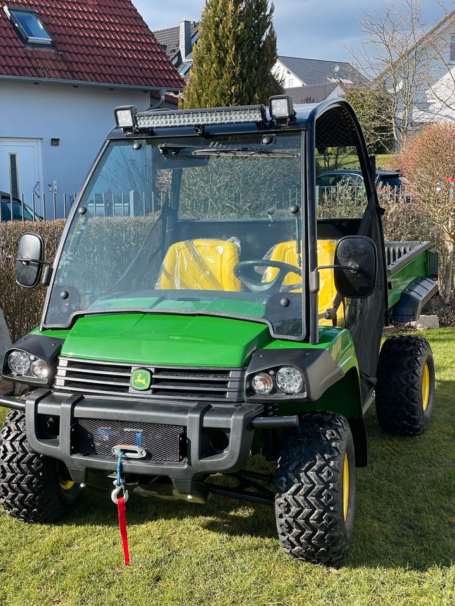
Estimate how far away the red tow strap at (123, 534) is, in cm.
322.7
